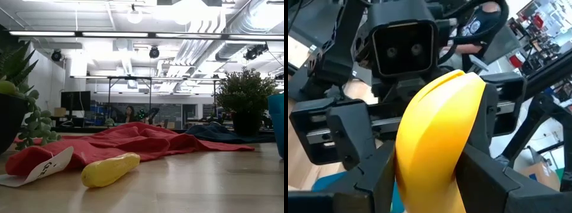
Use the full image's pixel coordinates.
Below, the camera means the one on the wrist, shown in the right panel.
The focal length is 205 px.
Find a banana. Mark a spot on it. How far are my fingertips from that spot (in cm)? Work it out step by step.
Where the fingertips would meet: at (428, 151), depth ≈ 11.0 cm
Banana: at (436, 139), depth ≈ 8.4 cm
Forward = object depth - fingertip depth = 8.4 - 11.0 = -2.6 cm
Right of the fingertips ≈ 0.1 cm
Down from the fingertips ≈ -0.9 cm
Distance = √(forward² + right² + down²) = √((-2.6)² + 0.1² + (-0.9)²) = 2.8 cm
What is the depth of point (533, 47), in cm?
464.7
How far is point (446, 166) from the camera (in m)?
0.088
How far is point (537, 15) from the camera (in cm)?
451.3
